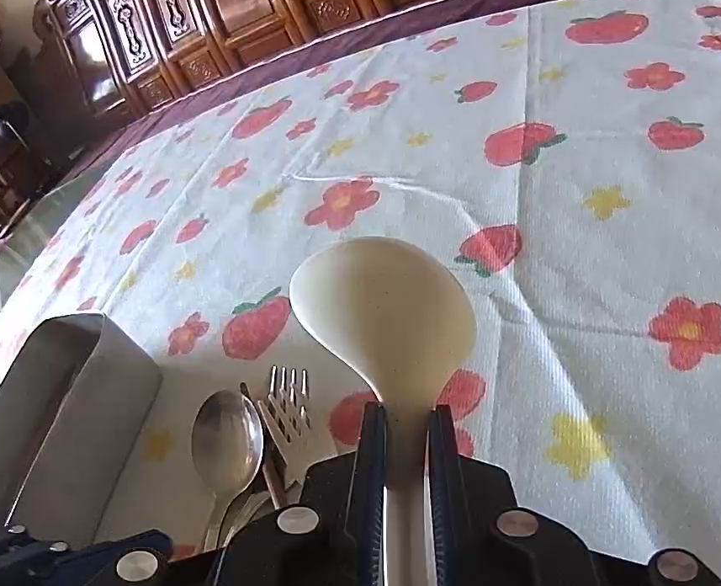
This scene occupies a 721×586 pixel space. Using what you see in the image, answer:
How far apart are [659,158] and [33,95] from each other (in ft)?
7.221

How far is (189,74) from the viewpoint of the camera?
4.736 ft

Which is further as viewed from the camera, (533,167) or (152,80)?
(152,80)

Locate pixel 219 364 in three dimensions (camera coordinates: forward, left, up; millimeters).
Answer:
(296, 84, -42)

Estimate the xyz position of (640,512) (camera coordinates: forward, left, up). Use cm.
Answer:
(14.2, -9.1, -7.3)

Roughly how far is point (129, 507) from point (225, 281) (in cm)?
16.7

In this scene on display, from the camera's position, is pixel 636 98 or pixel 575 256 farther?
pixel 636 98

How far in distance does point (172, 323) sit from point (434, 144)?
0.225 metres

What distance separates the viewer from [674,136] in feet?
0.828

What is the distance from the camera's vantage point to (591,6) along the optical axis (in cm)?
42.7

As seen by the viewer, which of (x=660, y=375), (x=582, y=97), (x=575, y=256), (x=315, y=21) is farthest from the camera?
(x=315, y=21)

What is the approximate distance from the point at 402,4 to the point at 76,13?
1215 mm

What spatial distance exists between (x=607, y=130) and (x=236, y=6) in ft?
4.267

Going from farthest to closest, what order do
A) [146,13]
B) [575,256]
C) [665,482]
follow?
[146,13], [575,256], [665,482]

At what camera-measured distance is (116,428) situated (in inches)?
10.72

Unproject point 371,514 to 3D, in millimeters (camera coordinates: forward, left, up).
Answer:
(81, -1, -37)

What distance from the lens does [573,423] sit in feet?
0.580

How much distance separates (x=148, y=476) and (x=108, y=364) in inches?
2.65

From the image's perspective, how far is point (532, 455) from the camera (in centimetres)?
17.6

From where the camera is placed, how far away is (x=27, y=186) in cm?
164.4

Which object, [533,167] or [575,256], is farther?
[533,167]

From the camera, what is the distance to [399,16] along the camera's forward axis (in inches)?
41.07

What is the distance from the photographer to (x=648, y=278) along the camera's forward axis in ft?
0.662
